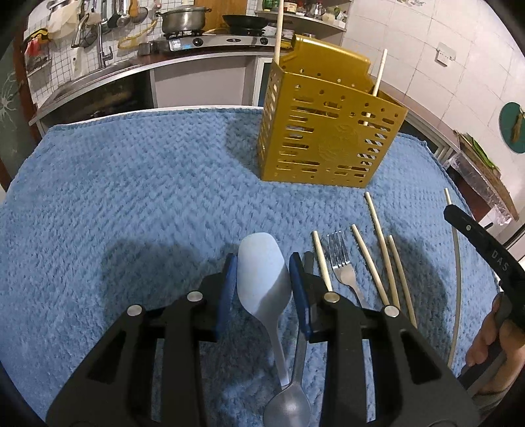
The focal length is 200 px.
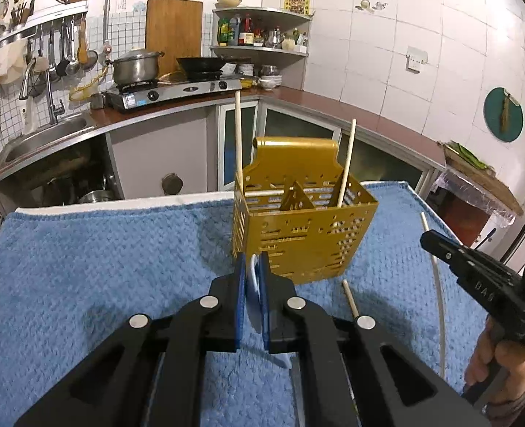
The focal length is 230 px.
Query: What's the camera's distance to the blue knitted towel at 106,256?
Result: 27.2 cm
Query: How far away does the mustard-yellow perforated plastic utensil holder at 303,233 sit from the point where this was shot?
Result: 22.5 cm
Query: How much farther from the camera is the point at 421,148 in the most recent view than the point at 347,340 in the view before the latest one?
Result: 84.3 cm
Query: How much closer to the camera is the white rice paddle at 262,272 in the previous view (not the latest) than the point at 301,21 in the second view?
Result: 115.0 cm
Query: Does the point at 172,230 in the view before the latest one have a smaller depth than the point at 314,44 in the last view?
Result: yes
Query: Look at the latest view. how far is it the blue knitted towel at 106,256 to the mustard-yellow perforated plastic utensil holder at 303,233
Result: 27.8 cm
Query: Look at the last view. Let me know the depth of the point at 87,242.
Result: 28.1 cm
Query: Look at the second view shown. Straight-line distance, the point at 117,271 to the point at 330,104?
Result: 142.8 cm
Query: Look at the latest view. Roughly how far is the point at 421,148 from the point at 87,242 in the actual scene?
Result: 130.0 cm
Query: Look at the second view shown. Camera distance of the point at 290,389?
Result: 18.2 cm
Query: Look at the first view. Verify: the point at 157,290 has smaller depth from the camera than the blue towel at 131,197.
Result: yes
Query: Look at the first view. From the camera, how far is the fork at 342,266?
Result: 18.4 cm
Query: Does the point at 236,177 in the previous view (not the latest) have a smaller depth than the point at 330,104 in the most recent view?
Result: yes
